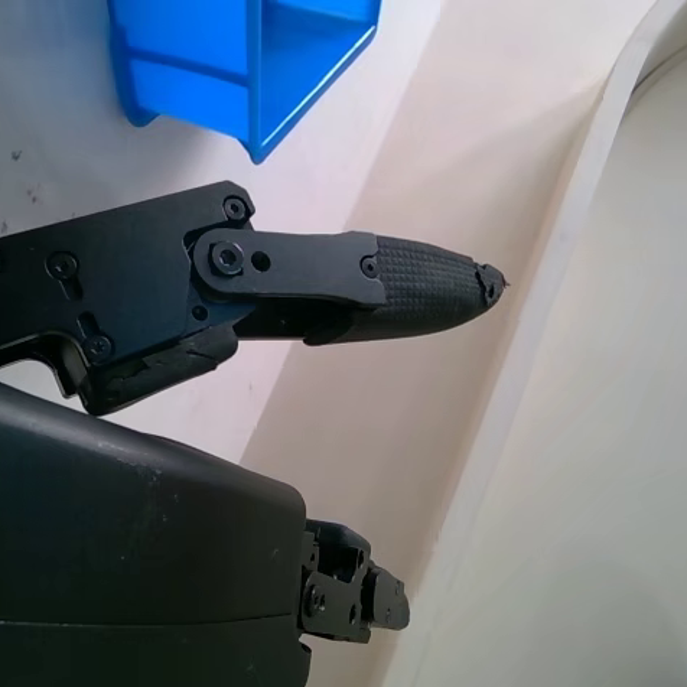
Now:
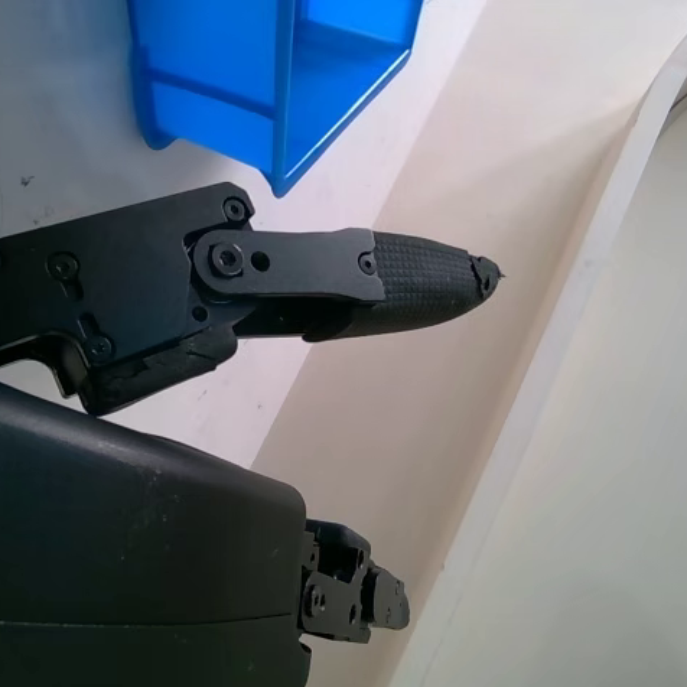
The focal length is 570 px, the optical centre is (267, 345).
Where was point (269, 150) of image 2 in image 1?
[245, 119]
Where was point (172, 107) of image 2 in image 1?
[152, 84]
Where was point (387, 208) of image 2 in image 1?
[365, 195]
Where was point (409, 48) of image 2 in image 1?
[374, 24]
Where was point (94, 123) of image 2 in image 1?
[79, 101]
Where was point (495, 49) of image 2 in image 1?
[463, 35]
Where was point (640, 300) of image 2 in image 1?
[615, 272]
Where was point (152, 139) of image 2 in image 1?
[134, 116]
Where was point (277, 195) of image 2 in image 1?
[255, 162]
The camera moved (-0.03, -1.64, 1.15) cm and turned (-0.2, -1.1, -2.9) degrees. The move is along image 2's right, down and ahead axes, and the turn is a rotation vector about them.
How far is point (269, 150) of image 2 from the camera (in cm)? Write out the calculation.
Same point in image 1: (245, 119)
Lens distortion: small
With the camera's turn undone = (245, 119) rotated by (0.2, 1.1, 2.9) degrees = (267, 116)
Parallax in y = 116 - 150 = -34 px
Pixels from centre = 116 - 345 = -229 px
Depth = (focal length * move down - pixels from centre * move ahead) / parallax = (570 * (-1.64) - (-229) * 1.15) / (-34) = (-934.8 - (-263.35)) / (-34) = -671.45 / (-34) = 19.7 cm
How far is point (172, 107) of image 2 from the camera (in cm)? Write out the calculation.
Same point in image 1: (152, 84)
Lens distortion: small
With the camera's turn undone = (152, 84) rotated by (0.2, 1.1, 2.9) degrees = (177, 77)
Parallax in y = 77 - 107 = -30 px
Pixels from centre = 77 - 345 = -268 px
Depth = (focal length * move down - pixels from centre * move ahead) / parallax = (570 * (-1.64) - (-268) * 1.15) / (-30) = (-934.8 - (-308.2)) / (-30) = -626.6 / (-30) = 20.9 cm
